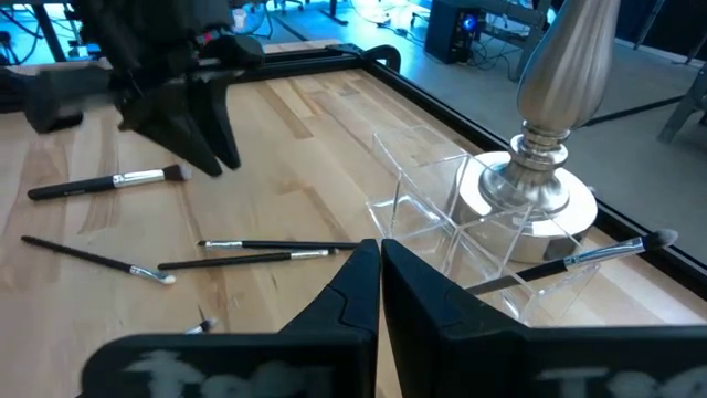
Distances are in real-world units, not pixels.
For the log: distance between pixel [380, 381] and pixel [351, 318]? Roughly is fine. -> 0.20 m
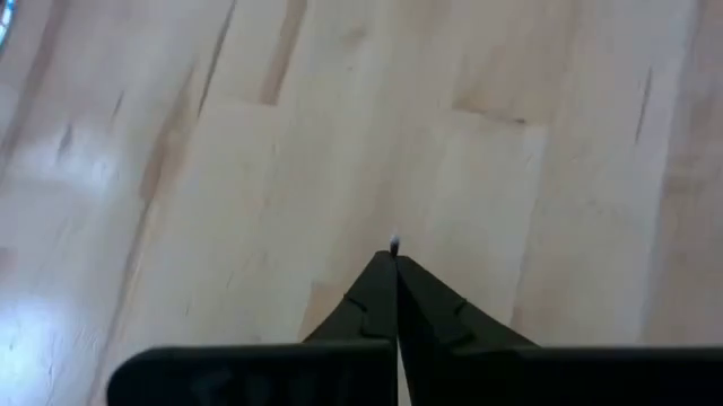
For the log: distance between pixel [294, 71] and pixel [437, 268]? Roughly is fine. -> 0.12 m
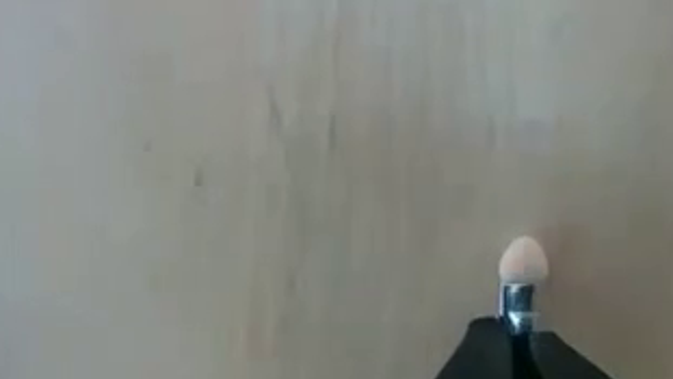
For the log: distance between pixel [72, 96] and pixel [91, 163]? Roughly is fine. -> 0.01 m
